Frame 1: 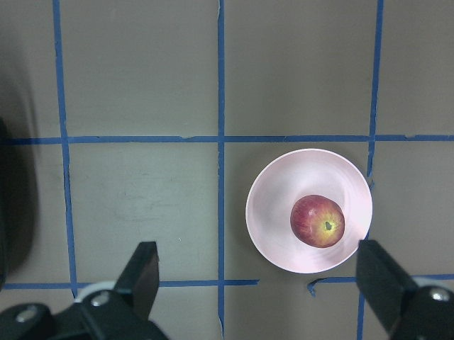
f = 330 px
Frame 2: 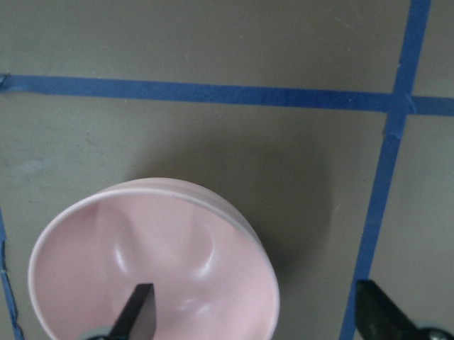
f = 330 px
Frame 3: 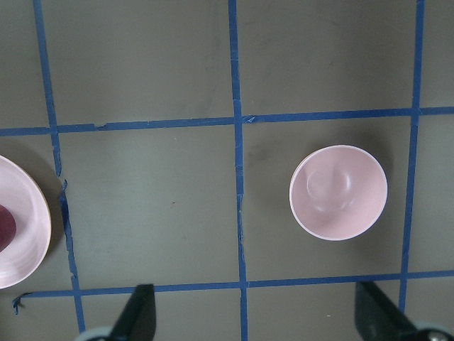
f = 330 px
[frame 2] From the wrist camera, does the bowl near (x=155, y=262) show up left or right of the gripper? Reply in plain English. From what I can see, left.
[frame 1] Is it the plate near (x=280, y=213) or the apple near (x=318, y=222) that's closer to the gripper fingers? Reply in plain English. That's the apple.
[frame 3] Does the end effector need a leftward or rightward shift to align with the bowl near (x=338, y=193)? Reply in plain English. That's right.
